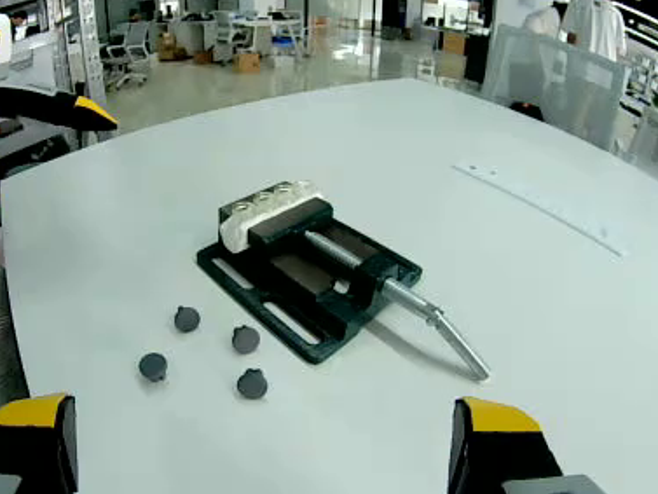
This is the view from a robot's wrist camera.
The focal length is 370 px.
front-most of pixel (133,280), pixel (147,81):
pixel (133,280)
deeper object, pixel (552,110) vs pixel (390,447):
pixel (552,110)
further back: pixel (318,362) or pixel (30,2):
pixel (30,2)
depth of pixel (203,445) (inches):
7.1
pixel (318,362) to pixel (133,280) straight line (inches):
6.7
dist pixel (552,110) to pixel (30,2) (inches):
97.9
